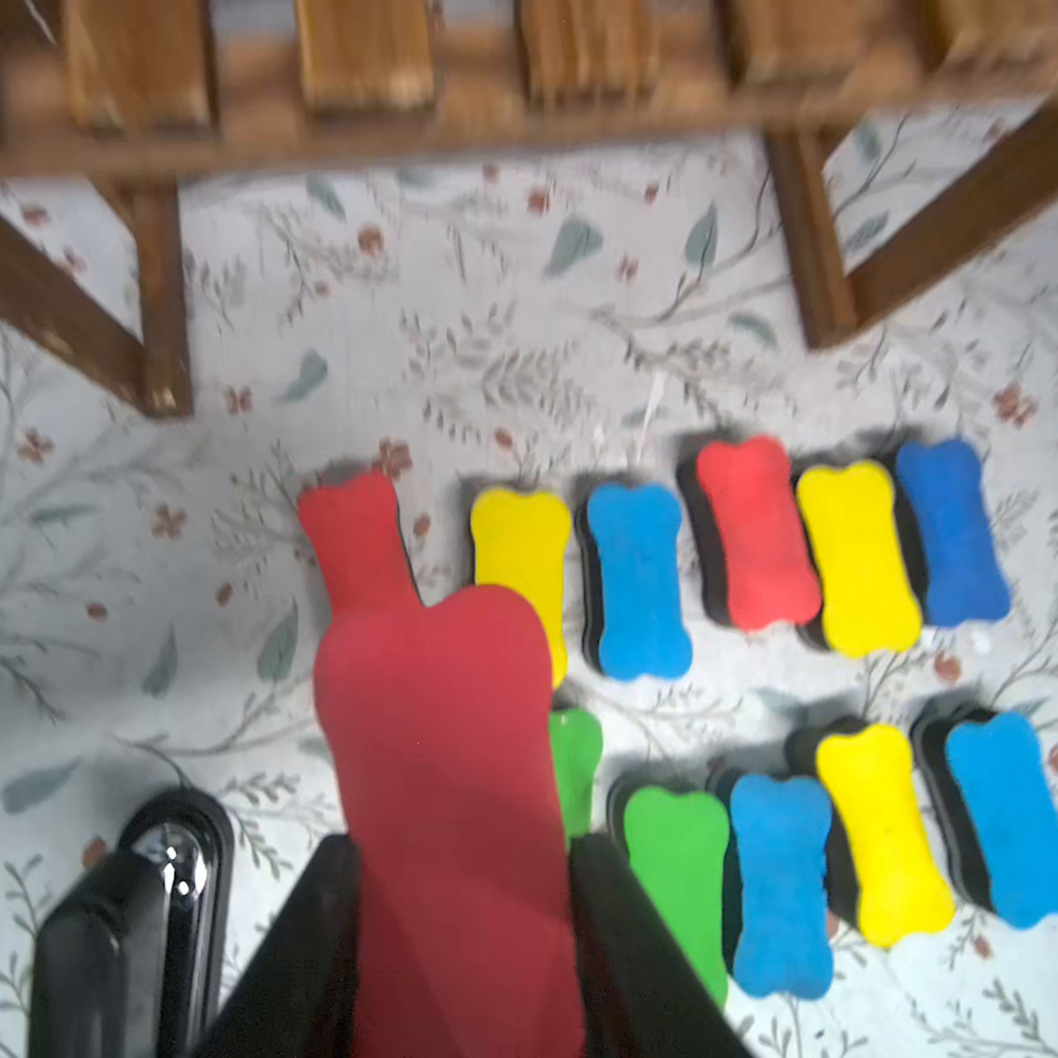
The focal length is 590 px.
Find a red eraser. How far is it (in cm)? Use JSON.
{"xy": [428, 681], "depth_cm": 9.6}
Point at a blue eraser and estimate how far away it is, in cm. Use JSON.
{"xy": [780, 813], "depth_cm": 21.7}
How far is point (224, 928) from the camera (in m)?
0.219
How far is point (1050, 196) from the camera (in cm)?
16.8
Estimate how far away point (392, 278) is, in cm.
25.8
